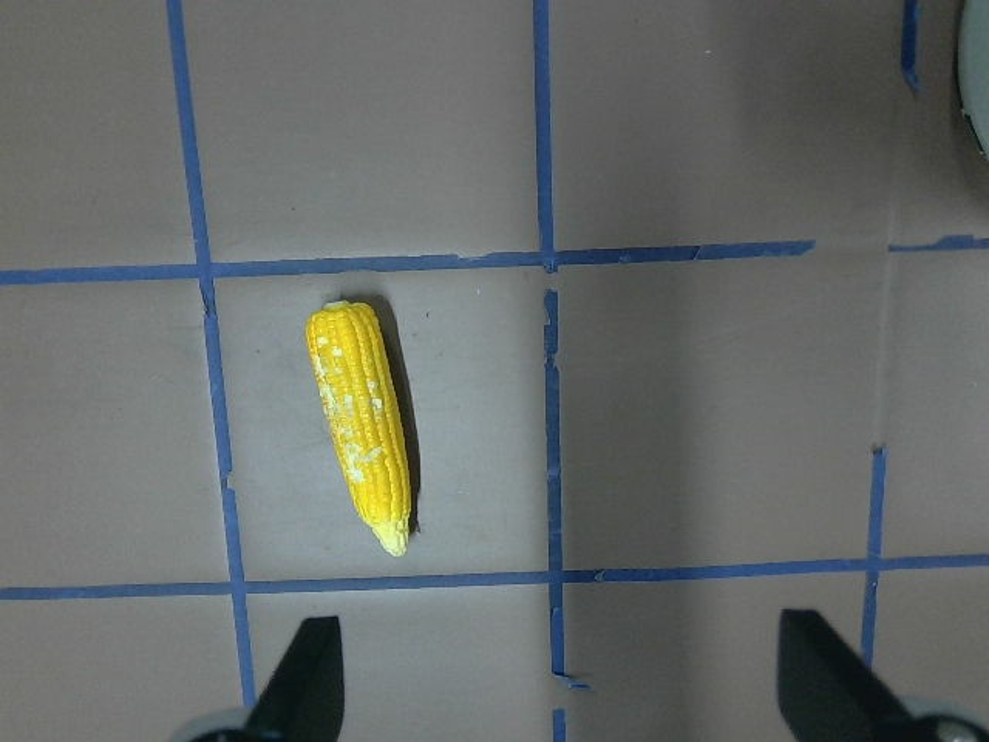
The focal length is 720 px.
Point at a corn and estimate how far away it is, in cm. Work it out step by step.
Position in the image: (345, 340)
Endpoints: (335, 304), (398, 556)
Size in the image = sqrt((398 - 335)**2 + (556 - 304)**2) = 260 px
Real size ~ 18.2 cm
Depth = focal length * real size / size in the image = 720 * 18.2 / 260 = 50.4 cm
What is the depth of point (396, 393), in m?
0.512
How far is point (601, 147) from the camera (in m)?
0.481
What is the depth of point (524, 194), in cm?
48.6
